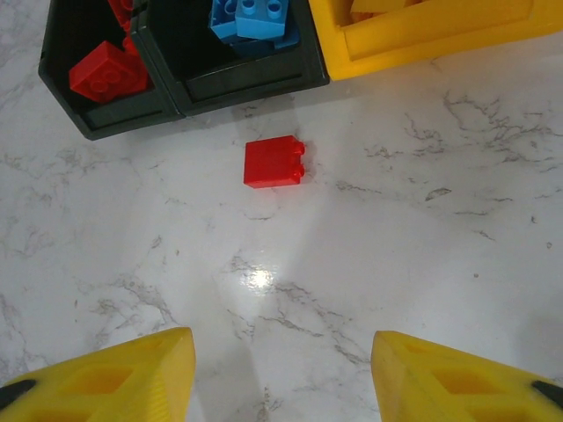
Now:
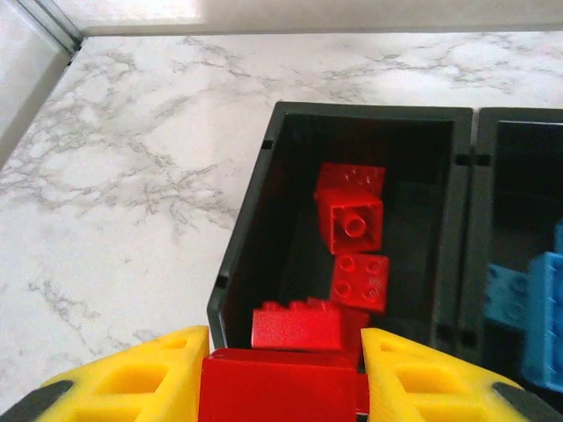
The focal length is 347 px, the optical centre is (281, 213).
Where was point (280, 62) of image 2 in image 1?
out of view
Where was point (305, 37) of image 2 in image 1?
out of view
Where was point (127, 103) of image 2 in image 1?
[27, 16]
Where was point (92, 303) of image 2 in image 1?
[31, 152]
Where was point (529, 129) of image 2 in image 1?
out of view
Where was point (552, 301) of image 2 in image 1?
out of view
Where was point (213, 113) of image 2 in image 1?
out of view
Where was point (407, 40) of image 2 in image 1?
out of view
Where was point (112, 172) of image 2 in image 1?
[27, 68]
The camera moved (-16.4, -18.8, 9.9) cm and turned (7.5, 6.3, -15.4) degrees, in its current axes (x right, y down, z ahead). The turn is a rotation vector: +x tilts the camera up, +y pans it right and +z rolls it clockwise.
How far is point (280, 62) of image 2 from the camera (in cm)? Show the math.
In image 1: out of view, so can't triangulate
Estimated depth ≈ 35.8 cm
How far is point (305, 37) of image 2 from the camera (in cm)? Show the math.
In image 1: out of view, so can't triangulate
Estimated depth ≈ 36.3 cm
